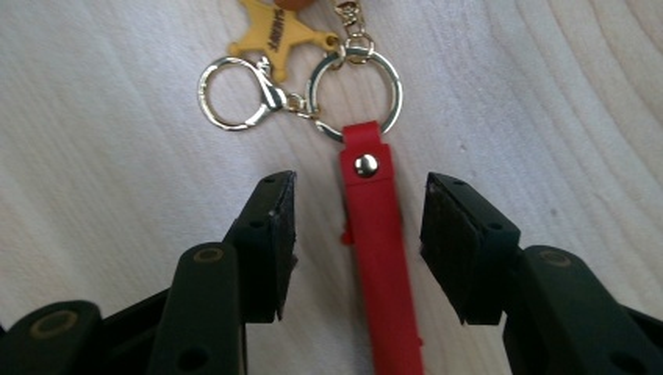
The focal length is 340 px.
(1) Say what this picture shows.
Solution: A keychain with a red strap, metal rings and a yellow star-shaped charm lies between the two black jaws of a gripper.
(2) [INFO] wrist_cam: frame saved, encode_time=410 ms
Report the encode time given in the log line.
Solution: The encode time is 410 ms.
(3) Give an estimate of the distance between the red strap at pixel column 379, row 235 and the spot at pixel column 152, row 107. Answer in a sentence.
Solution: The direct distance between the red strap at pixel column 379, row 235 and the spot at pixel column 152, row 107 works out to 8.5 cm.
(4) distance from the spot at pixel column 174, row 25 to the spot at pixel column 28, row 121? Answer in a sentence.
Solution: The spot at pixel column 174, row 25 and the spot at pixel column 28, row 121 are 6.0 cm apart.
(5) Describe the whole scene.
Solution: A keychain lies on a pale wood-grain surface, with its red strap running down between two black gripper jaws. Shiny metal rings and a clasp are attached at the top of the strap. A yellow star-shaped charm sits near the top edge of the view.
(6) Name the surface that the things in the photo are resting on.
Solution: A light wood-grain surface
